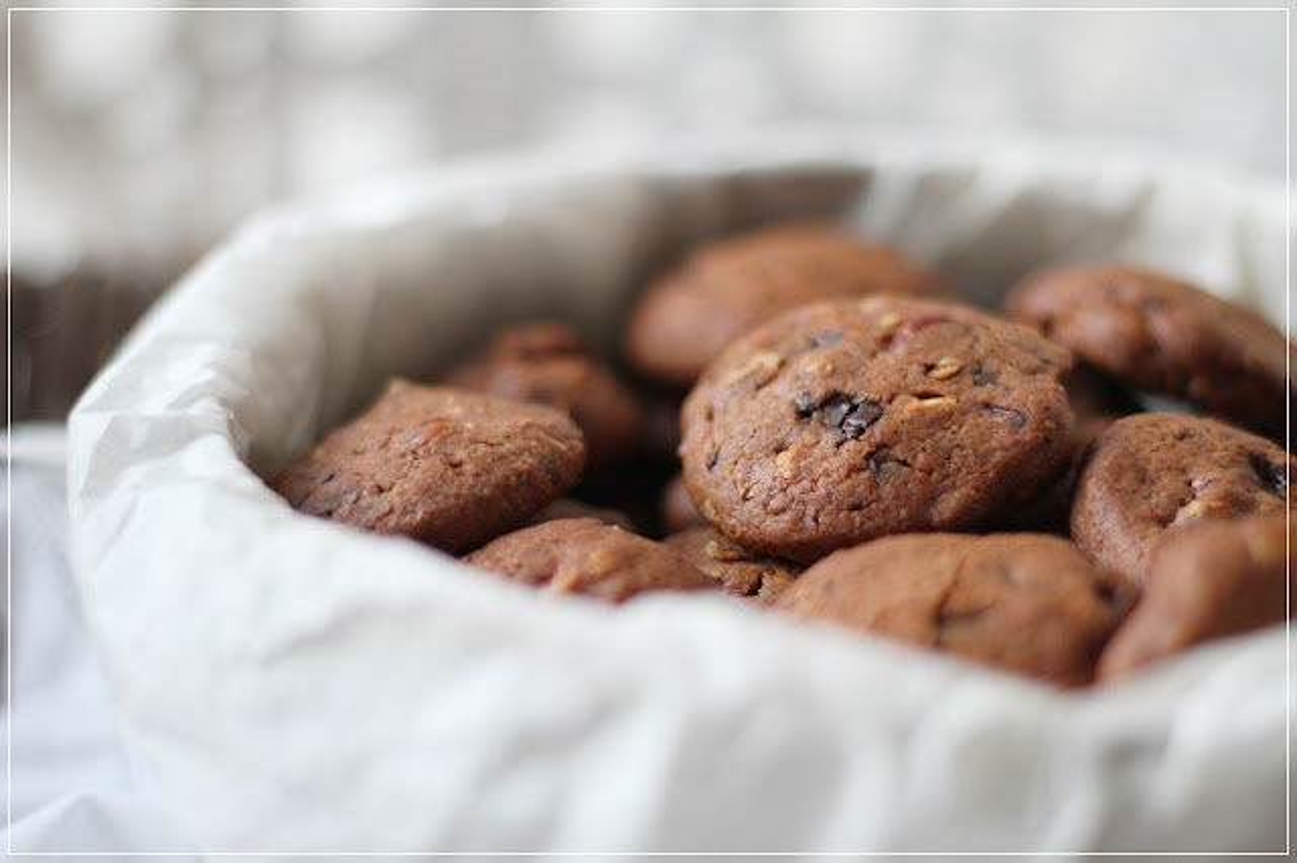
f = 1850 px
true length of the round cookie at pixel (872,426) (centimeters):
5
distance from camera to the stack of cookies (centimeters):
25
